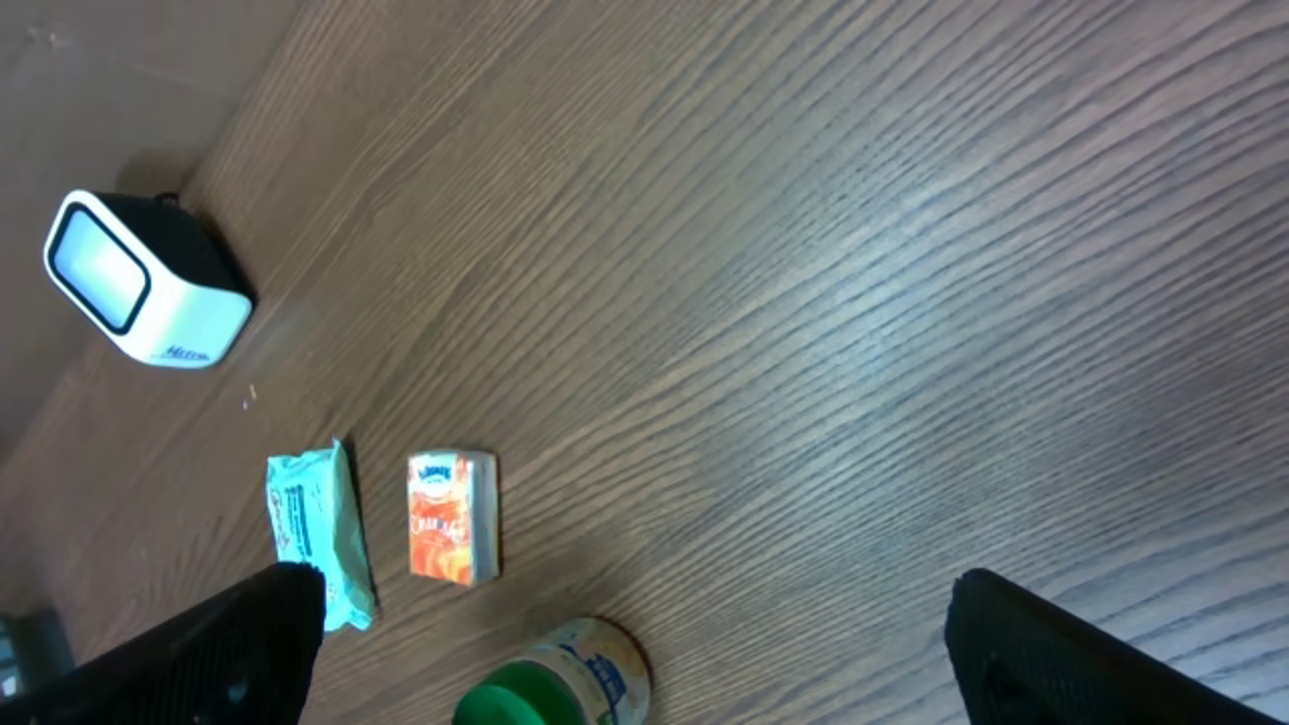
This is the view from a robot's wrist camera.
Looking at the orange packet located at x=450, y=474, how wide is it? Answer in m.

0.055 metres

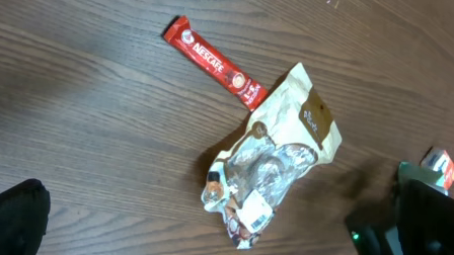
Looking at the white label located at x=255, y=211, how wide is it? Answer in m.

0.038 metres

